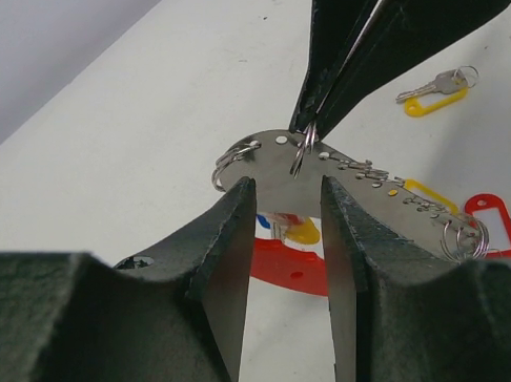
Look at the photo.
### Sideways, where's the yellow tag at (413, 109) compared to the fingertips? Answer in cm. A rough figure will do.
9 right

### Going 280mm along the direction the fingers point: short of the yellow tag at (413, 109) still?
no

